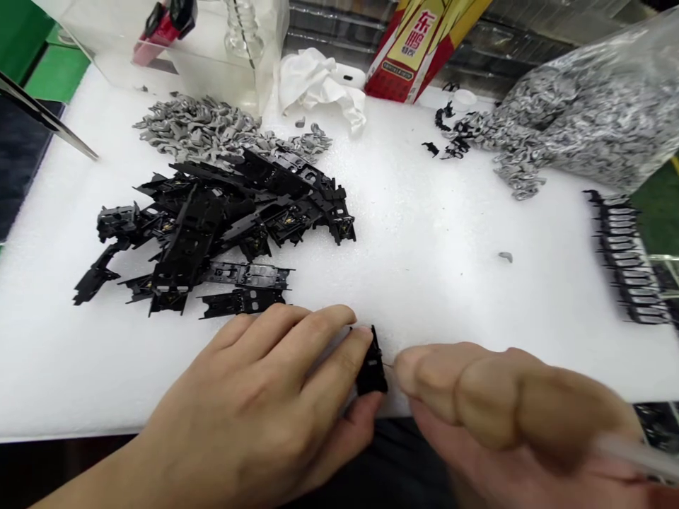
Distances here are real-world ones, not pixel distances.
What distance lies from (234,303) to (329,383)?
0.276ft

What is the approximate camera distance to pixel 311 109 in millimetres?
219

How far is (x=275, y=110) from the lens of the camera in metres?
0.21

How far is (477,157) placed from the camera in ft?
0.87

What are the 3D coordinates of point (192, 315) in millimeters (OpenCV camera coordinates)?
(-103, 57, 145)

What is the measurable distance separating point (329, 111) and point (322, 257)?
0.640 ft

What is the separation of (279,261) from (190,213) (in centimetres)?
7.6

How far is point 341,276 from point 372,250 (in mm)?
42

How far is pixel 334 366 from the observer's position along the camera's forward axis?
0.406 feet

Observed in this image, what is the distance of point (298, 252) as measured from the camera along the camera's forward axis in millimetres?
179

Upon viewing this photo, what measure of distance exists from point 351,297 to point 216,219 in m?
0.12

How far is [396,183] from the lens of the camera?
8.84 inches

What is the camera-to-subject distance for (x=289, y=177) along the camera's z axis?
0.516 feet

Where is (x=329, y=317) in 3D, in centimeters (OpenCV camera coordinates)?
(-0.6, 4.7, 12.7)

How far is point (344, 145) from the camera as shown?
22.1 cm

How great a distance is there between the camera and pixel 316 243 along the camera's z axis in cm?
18.5

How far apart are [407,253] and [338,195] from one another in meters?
0.09

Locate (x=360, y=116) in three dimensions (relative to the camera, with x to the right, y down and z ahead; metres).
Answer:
(0.018, -0.170, 0.214)
